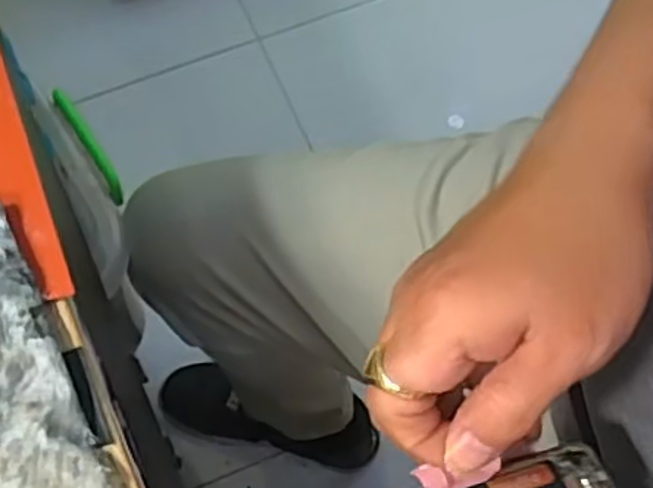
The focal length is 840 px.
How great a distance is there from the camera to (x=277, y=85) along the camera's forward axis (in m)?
1.423

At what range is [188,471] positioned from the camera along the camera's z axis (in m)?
1.068

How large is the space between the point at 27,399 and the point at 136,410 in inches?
9.46

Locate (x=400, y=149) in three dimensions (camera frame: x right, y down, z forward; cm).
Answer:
(5.2, -6.5, 60.6)

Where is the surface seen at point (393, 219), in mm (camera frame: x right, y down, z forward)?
(45, -15, 582)

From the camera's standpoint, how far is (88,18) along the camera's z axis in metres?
1.312

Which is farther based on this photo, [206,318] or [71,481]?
[206,318]

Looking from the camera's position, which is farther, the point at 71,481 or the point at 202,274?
the point at 202,274

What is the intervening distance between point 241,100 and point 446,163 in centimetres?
87.1

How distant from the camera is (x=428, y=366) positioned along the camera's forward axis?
0.941 feet

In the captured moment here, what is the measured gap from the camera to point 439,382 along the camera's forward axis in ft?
0.951

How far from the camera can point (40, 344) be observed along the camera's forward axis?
307 millimetres

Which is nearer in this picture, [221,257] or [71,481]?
[71,481]

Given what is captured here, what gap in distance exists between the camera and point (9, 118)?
0.362 m

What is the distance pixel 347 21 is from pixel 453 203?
2.991ft

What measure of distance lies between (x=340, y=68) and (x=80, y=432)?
1.219 m

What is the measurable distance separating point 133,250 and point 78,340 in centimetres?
32.3

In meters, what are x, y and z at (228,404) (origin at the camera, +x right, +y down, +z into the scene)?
(-0.122, 0.201, 1.033)

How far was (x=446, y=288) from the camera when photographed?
284mm

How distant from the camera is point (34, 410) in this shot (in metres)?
0.294

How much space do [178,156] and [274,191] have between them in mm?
807
